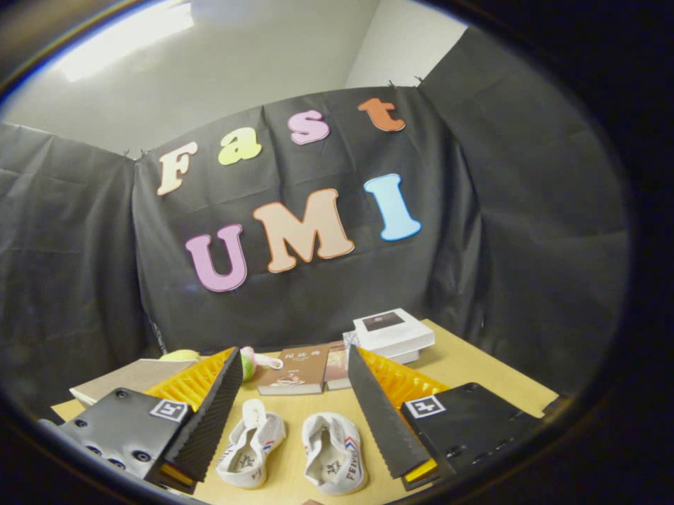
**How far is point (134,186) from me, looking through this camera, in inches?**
about 35.8 in

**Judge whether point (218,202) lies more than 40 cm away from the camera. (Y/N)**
Y

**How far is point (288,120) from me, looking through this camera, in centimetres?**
about 96.4 cm

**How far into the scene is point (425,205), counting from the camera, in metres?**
about 0.899 m

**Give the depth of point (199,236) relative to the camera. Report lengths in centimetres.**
about 92.6 cm

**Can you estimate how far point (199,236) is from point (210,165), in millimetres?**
about 424 mm

